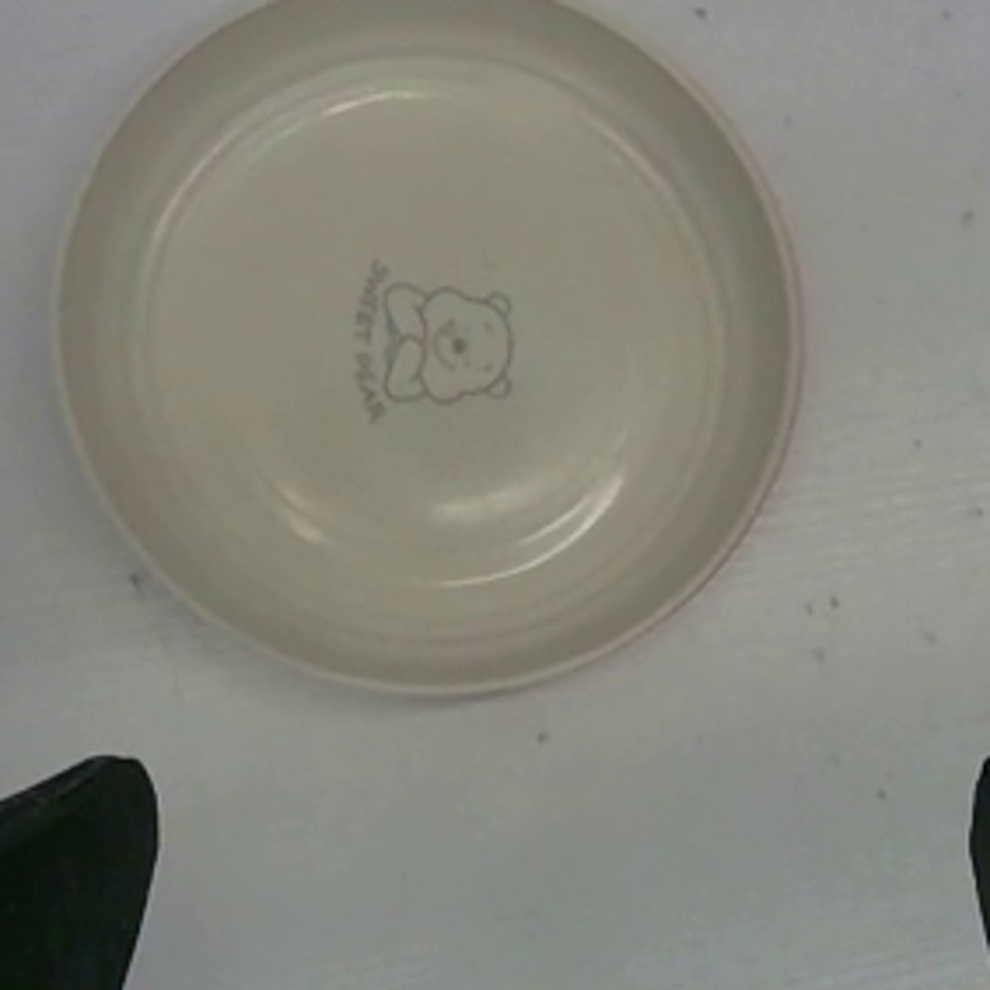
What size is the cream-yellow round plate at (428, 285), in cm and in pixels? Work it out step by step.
Physical span ≈ 20.2 cm
Edges: (114, 143), (747, 523)
Span in the image = √((747 − 114)² + (523 − 143)²) = 738 px
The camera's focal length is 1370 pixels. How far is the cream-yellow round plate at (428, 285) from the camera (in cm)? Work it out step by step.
Depth = focal length × physical span ÷ span in the image = 1370 × 20.2 ÷ 738 = 37.5 cm
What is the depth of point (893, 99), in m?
0.408
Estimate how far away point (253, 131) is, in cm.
38.9
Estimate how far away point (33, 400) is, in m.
0.380
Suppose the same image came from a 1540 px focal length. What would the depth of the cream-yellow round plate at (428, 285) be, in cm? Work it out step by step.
Depth = focal length × physical span ÷ span in the image = 1540 × 20.2 ÷ 738 = 42.2 cm
